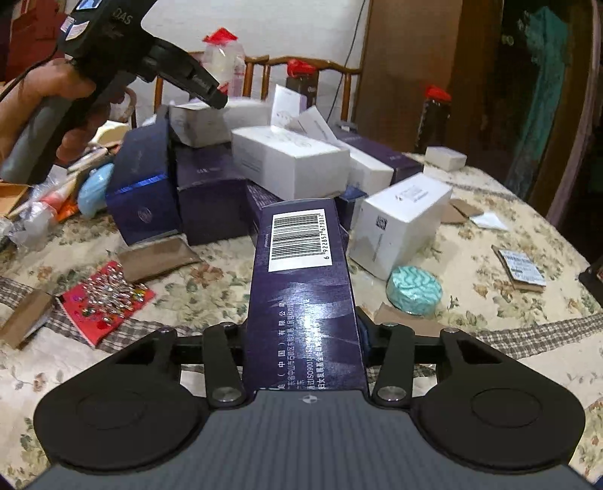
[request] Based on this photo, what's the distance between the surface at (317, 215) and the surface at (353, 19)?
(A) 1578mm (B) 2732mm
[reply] (A)
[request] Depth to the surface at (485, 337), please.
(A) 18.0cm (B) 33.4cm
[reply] (A)
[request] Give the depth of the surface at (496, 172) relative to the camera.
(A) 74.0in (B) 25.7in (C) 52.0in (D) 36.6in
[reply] (D)
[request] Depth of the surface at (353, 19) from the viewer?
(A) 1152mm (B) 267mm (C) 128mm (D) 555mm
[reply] (A)
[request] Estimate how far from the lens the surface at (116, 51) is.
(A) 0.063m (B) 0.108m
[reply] (B)
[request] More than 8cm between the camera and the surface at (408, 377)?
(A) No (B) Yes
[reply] (A)
